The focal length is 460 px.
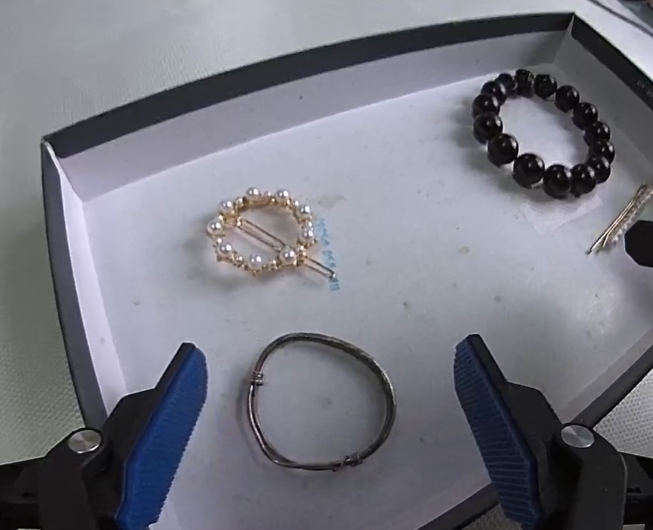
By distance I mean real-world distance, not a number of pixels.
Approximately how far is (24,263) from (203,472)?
115 mm

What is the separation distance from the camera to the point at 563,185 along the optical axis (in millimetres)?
185

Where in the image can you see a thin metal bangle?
[322,400]

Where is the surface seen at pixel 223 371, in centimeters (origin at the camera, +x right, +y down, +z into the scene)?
(-3.5, 3.6, 14.8)

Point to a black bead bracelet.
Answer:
(544, 141)

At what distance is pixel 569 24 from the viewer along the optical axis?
226mm

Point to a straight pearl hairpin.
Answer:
(622, 226)

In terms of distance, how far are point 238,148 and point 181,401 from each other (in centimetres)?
12.8

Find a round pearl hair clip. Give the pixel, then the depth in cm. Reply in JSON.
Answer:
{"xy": [263, 230], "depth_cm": 17.2}

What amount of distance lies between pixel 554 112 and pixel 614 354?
0.459 feet

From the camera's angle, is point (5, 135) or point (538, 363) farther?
point (5, 135)

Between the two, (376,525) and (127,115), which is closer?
(376,525)

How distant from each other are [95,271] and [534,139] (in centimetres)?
21.4

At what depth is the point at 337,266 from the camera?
169 mm

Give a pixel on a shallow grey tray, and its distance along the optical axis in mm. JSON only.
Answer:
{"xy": [303, 56], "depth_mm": 174}

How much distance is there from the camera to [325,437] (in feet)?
0.46

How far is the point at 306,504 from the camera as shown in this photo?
0.421ft

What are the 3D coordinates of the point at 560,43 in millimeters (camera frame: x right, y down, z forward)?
(149, -139, 238)

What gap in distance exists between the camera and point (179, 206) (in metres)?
0.18

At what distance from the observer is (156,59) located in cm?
23.0

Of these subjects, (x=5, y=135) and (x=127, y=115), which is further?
(x=5, y=135)

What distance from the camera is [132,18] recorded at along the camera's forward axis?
253 millimetres
